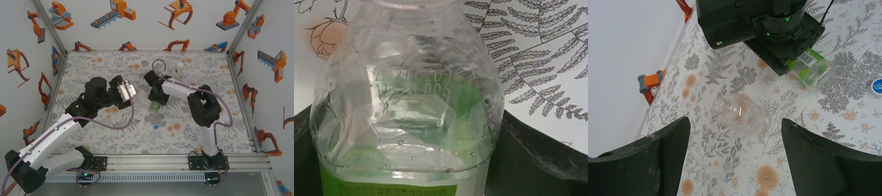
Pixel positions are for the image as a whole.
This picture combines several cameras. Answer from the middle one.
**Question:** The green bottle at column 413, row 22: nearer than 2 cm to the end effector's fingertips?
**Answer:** no

